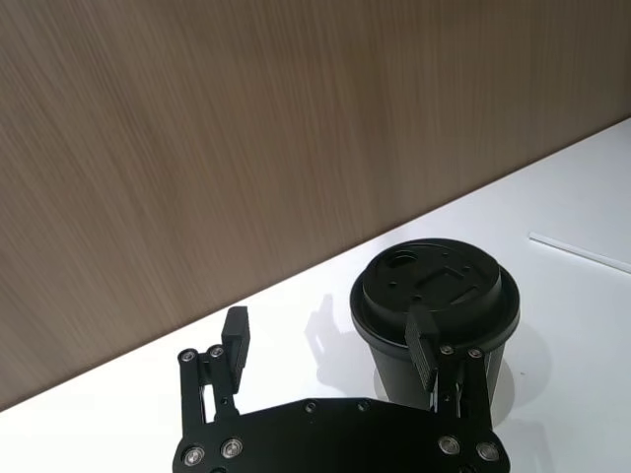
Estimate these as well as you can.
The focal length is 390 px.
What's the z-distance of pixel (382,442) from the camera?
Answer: Maybe 0.109m.
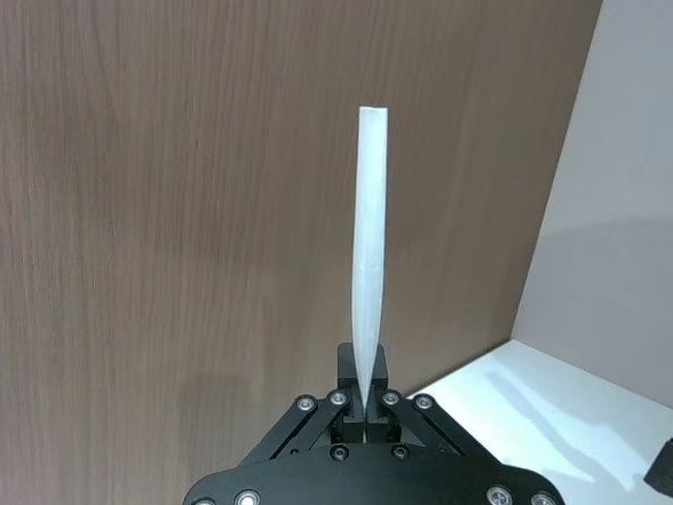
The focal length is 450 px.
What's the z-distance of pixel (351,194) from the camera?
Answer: Maybe 0.373m.
